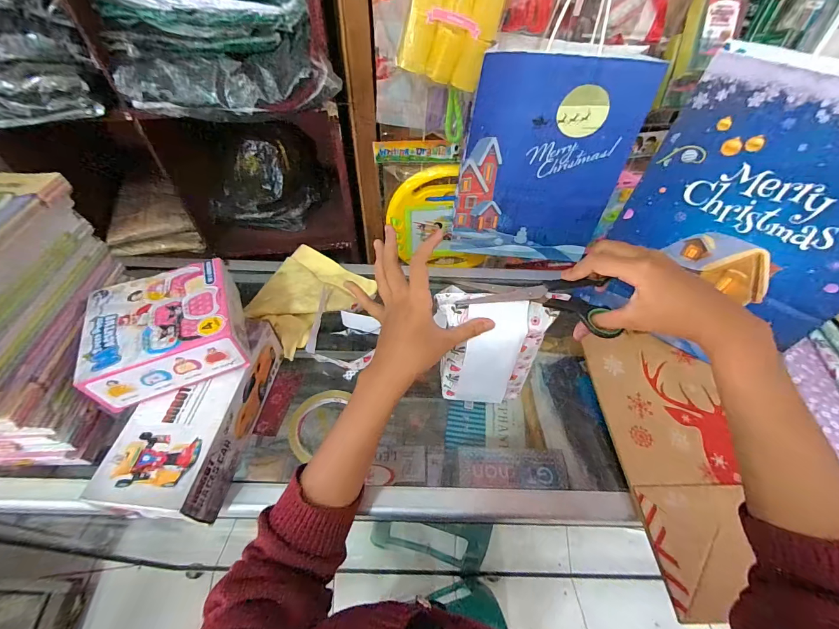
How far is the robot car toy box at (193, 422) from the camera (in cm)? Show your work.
Edge pixels: (250, 320), (170, 515)
Actual size ≈ 24.4 cm
Size in the image = sqrt((250 - 170)^2 + (515 - 320)^2) = 211 px
Focal length ≈ 350 px
Distance from the camera = focal length * actual size / size in the image = 350 * 24.4 / 211 = 40.5 cm
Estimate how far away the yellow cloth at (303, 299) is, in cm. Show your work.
Edge pixels: (287, 359), (372, 279)
Actual size ≈ 18.4 cm
Size in the image = sqrt((372 - 287)^2 + (359 - 279)^2) = 117 px
Distance from the camera = focal length * actual size / size in the image = 350 * 18.4 / 117 = 55.0 cm
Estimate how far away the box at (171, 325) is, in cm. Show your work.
Edge pixels: (73, 373), (244, 316)
Actual size ≈ 20.2 cm
Size in the image = sqrt((244 - 73)^2 + (373 - 316)^2) = 180 px
Distance from the camera = focal length * actual size / size in the image = 350 * 20.2 / 180 = 39.3 cm
